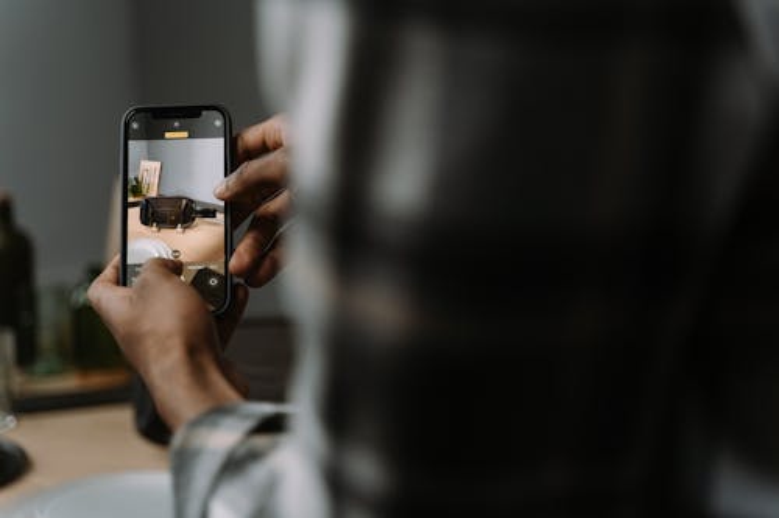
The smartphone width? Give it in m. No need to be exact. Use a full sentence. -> From the image, the width of the smartphone is estimated at 0.07 metres.
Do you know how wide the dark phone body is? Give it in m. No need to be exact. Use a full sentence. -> The breadth of the dark phone body is about 0.08 metres.
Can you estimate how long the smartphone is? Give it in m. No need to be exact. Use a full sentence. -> The longest measurement of the smartphone is around 0.14 metres.
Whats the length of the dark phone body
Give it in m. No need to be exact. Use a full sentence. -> Measured end to end, the dark phone body is approximately 0.15 metres.
